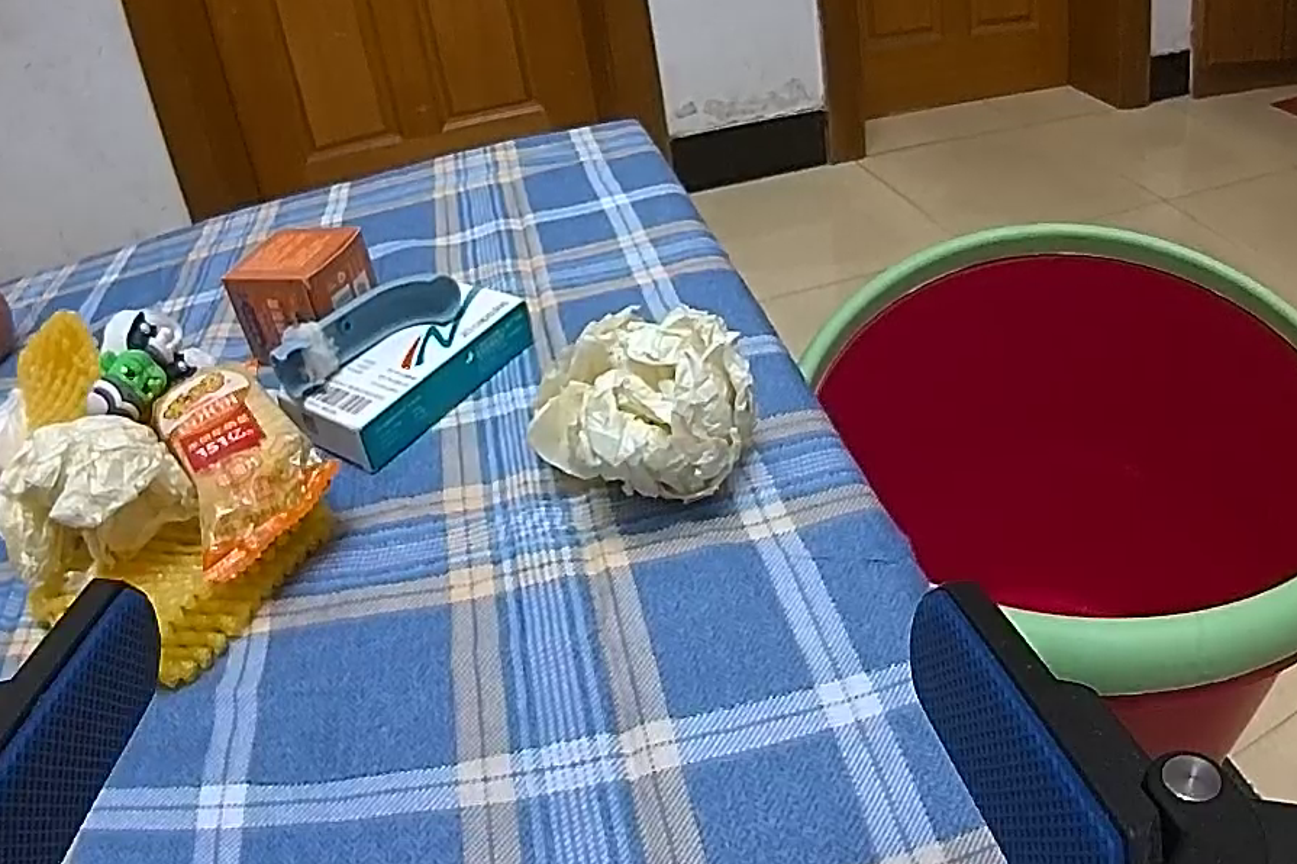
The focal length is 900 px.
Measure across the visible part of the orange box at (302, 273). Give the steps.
Physical size ≈ 6.1 cm
Edge pixels: (239, 318), (358, 235)
Size in the image = sqrt((358 - 239)^2 + (318 - 235)^2) = 145 px
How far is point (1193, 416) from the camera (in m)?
0.337
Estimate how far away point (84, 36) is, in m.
1.502
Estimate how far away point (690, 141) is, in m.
1.798
